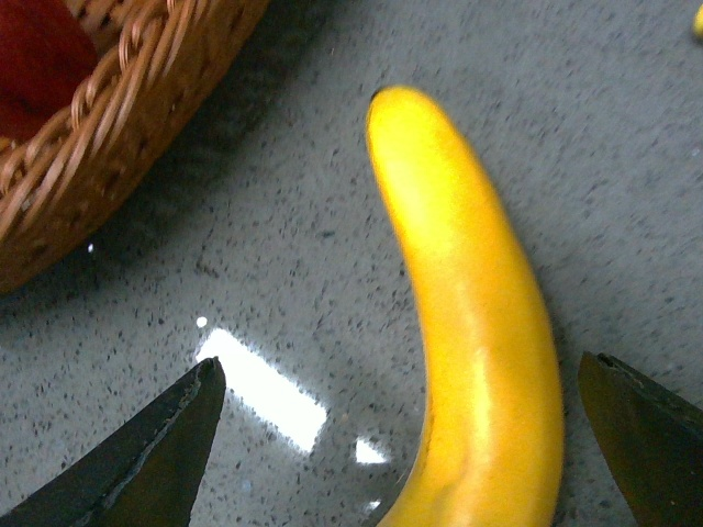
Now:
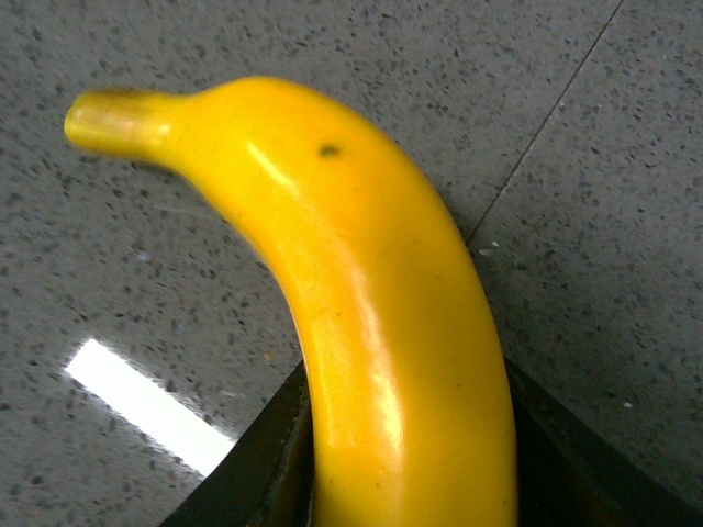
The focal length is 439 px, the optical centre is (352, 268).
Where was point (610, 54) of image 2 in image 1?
out of view
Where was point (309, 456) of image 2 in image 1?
on the gripper
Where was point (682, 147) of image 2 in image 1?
out of view
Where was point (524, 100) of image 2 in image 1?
out of view
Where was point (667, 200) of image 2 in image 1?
out of view
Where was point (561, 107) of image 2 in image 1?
out of view
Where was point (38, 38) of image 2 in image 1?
out of view
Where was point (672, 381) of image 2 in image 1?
out of view
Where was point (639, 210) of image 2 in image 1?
out of view
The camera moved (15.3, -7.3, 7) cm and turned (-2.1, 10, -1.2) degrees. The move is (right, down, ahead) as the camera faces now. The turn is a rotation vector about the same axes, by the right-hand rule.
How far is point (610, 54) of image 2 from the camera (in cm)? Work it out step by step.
In image 1: out of view, so can't triangulate
Estimated depth ≈ 13.4 cm
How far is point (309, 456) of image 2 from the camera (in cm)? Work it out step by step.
In image 1: it moves with the camera, so can't triangulate
Estimated depth ≈ 8.1 cm
